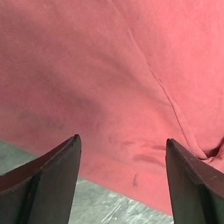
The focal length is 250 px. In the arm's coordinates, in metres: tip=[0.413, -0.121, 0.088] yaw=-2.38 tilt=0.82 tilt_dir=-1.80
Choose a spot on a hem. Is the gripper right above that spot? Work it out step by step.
Hem: pixel (121, 150)
Spot straight below the gripper: (66, 105)
Error right in the image ~ 0.050 m
Error up in the image ~ -0.064 m
Image right, in the arm's axes = (cos(yaw), sin(yaw)) = (cos(-2.38), sin(-2.38)) = (-0.724, -0.690)
Image up, in the arm's axes = (-sin(yaw), cos(yaw)) = (0.690, -0.724)
Move = error right * image right + error up * image up = 0.050 * (-0.724, -0.690) + (-0.064) * (0.690, -0.724) = (-0.080, 0.012) m
Goal = tip + move = (0.413, -0.121) + (-0.080, 0.012) = (0.333, -0.109) m
Distance to move = sqrt((-0.080)**2 + 0.012**2) = 0.081 m
Lined up (within 0.02 m)? 0.081 >= 0.02, so no
